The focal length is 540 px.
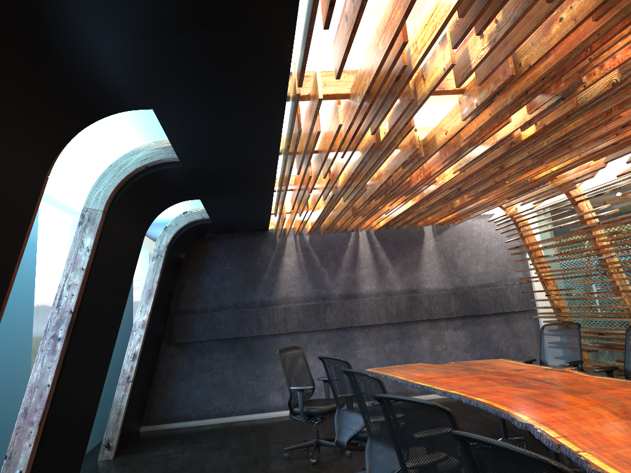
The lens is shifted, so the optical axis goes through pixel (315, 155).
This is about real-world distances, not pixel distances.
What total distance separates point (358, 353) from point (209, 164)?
5730mm

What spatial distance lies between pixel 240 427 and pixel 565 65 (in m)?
7.46

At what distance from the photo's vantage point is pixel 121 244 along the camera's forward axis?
211 inches

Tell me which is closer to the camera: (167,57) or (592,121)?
(167,57)

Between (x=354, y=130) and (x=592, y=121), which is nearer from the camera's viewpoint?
(x=354, y=130)

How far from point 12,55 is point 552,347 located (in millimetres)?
6850

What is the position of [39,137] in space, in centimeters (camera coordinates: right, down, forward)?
(-158, -10, 310)

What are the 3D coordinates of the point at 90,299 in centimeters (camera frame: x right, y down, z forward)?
(-197, 126, 472)

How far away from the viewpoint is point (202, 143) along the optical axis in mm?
4346

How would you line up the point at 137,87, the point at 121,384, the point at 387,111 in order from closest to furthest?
the point at 137,87
the point at 387,111
the point at 121,384

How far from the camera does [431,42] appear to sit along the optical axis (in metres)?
2.68

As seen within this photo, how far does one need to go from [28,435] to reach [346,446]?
265 centimetres

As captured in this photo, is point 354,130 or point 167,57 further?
point 354,130

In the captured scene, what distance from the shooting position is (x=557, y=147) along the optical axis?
4.96 metres

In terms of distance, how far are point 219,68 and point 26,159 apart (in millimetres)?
1210

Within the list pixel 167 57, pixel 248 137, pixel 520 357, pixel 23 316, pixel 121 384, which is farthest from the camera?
pixel 520 357

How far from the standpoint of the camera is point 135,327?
7.51 meters

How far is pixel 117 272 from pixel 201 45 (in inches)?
136

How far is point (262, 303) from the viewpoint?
30.7 ft

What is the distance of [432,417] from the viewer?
2624 millimetres

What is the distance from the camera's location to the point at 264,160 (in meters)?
4.99

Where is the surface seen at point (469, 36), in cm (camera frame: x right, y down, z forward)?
(87, -68, 306)

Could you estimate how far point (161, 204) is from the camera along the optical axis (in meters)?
6.05
